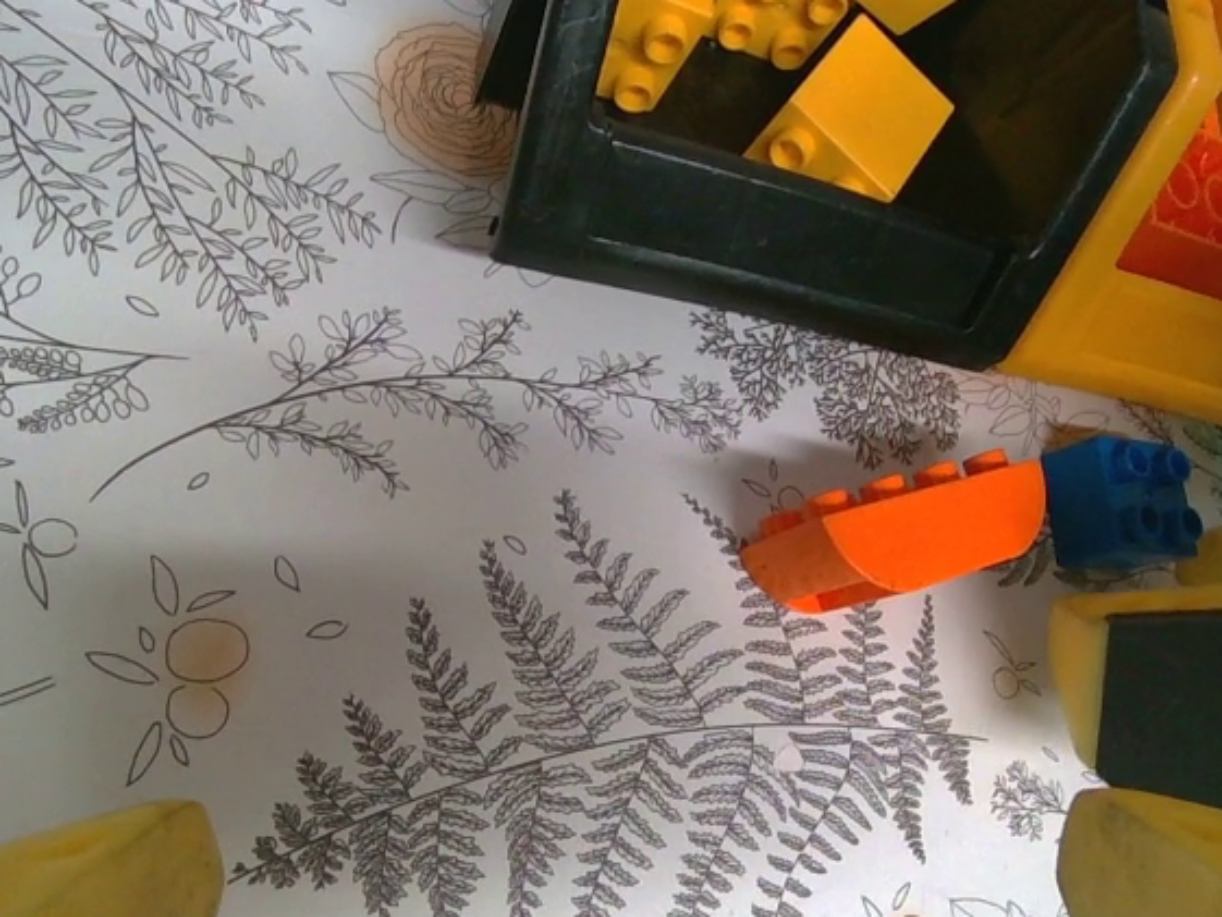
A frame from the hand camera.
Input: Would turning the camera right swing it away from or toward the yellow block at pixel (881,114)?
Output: Toward
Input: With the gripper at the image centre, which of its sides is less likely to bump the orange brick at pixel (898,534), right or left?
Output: Left
